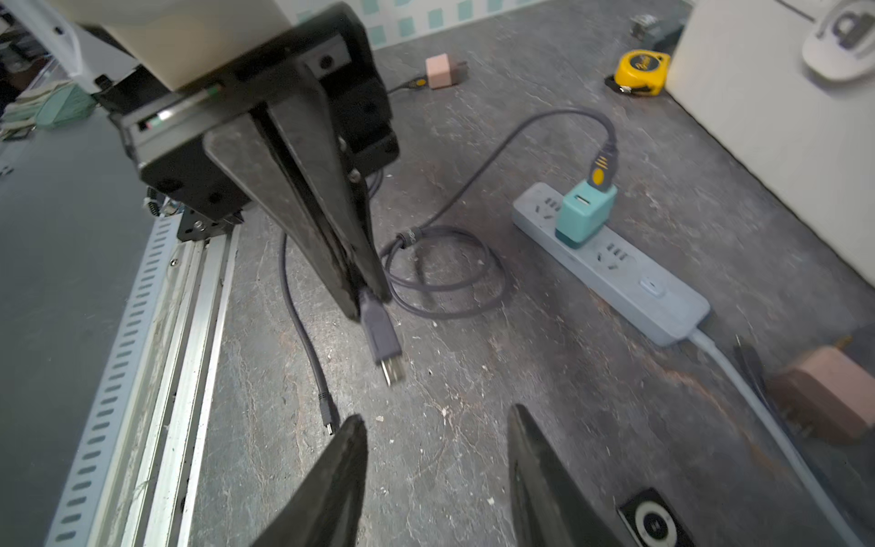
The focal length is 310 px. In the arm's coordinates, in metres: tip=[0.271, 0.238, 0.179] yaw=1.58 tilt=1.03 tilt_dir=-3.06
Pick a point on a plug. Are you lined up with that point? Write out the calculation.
Plug: pixel (382, 332)
Where the gripper would land, going straight down: (457, 458)
Offset right in the picture ≈ -0.016 m
Offset up in the picture ≈ 0.029 m
Picture right, in the arm's axes = (cos(yaw), sin(yaw)) = (cos(1.58), sin(1.58)) = (-0.009, 1.000)
Picture up, in the arm's axes = (-sin(yaw), cos(yaw)) = (-1.000, -0.009)
Move = offset right · picture right + offset up · picture up = -0.016 · (-0.009, 1.000) + 0.029 · (-1.000, -0.009) = (-0.029, -0.016) m
Goal = tip + move = (0.271, 0.238) + (-0.029, -0.016) = (0.242, 0.222) m
Distance to move = √((-0.029)² + (-0.016)²) = 0.033 m
Lined up (within 0.02 m)? 0.033 ≥ 0.02, so no
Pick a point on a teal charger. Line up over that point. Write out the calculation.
Teal charger: pixel (584, 212)
Where the gripper would land, going straight down: (457, 458)
Offset right in the picture ≈ 0.108 m
Offset up in the picture ≈ 0.154 m
Picture right, in the arm's axes = (cos(yaw), sin(yaw)) = (cos(1.58), sin(1.58)) = (-0.009, 1.000)
Picture up, in the arm's axes = (-sin(yaw), cos(yaw)) = (-1.000, -0.009)
Move = offset right · picture right + offset up · picture up = 0.108 · (-0.009, 1.000) + 0.154 · (-1.000, -0.009) = (-0.155, 0.107) m
Goal = tip + move = (0.271, 0.238) + (-0.155, 0.107) = (0.116, 0.345) m
Distance to move = √((-0.155)² + 0.107²) = 0.188 m
Lined up before moving (within 0.02 m)? 0.188 ≥ 0.02, so no
